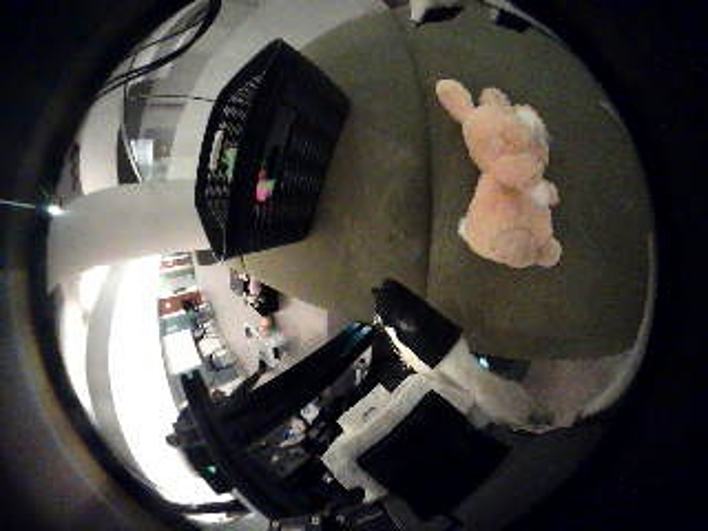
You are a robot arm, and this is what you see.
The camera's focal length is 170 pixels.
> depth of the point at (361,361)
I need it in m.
The estimated depth of the point at (361,361) from the camera is 0.395 metres.
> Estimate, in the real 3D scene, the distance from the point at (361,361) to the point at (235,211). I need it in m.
The point at (361,361) and the point at (235,211) are 0.425 metres apart.
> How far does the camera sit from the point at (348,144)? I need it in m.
The distance between the lens and the point at (348,144) is 0.211 metres.
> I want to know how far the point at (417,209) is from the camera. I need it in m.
From the lens, the point at (417,209) is about 0.182 metres away.
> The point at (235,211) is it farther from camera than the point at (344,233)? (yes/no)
no
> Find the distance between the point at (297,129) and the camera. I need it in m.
The range from the camera to the point at (297,129) is 0.153 metres.
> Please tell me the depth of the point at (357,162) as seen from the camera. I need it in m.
The depth of the point at (357,162) is 0.210 metres.
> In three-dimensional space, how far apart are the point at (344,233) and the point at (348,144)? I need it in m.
The distance separating the point at (344,233) and the point at (348,144) is roughly 0.132 metres.
